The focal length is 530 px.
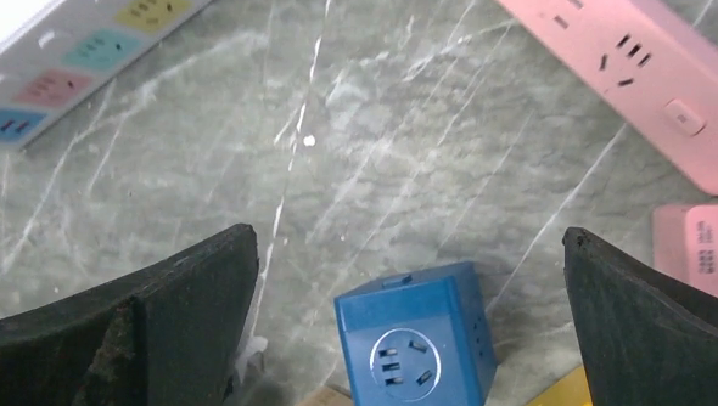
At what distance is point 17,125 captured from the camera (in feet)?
1.20

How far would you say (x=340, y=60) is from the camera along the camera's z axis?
0.31 metres

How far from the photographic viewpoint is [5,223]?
0.40 m

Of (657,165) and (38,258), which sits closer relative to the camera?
(657,165)

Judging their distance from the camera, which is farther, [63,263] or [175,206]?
[63,263]

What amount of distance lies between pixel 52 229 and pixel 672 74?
15.42 inches

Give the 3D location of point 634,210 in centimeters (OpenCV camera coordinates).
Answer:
(14.0, 0.4, 25.3)

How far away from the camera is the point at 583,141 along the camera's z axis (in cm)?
26.1

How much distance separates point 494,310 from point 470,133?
97 mm

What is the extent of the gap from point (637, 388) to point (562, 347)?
0.19 metres

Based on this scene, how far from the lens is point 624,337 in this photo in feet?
0.32

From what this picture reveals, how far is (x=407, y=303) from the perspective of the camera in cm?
23.5

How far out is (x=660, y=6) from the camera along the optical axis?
216 mm

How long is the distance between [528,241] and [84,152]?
0.30m

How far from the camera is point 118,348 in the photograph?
90mm

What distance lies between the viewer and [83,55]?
33.1cm

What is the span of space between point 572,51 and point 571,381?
160mm

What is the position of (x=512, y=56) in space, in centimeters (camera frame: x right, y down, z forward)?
(8.3, -7.9, 27.4)

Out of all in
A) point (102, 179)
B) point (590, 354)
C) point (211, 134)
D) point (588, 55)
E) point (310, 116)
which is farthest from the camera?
point (102, 179)

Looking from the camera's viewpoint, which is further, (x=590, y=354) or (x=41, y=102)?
(x=41, y=102)

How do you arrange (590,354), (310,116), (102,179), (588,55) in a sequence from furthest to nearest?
(102,179) → (310,116) → (588,55) → (590,354)

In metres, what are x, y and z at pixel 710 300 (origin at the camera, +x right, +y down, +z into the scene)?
(0.060, 0.017, 0.085)

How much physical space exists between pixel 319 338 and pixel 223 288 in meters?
0.20
